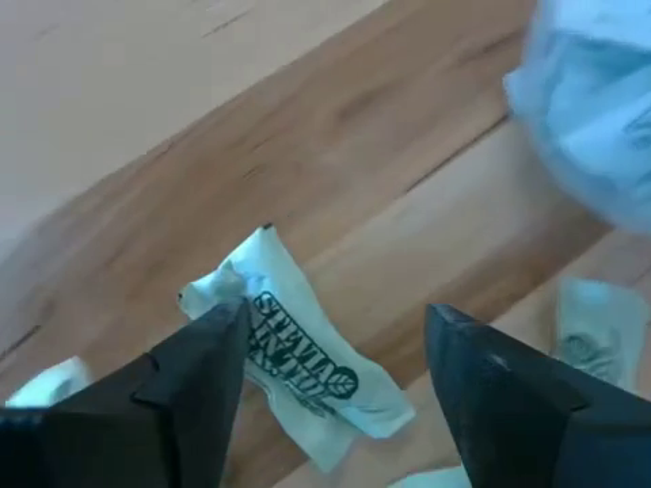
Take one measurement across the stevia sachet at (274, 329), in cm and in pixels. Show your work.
Actual size ≈ 5.6 cm
Edges: (222, 261), (358, 436)
Size in pixels = √((358 − 222)² + (436 − 261)²) = 222 px
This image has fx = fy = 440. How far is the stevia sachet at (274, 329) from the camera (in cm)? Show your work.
Depth = focal length × actual size ÷ size in pixels = 440 × 5.6 ÷ 222 = 11.1 cm
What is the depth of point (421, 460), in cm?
11.5
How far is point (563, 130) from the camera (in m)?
0.103
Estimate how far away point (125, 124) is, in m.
0.097
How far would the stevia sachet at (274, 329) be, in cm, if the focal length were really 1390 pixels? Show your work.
Depth = focal length × actual size ÷ size in pixels = 1390 × 5.6 ÷ 222 = 35.1 cm
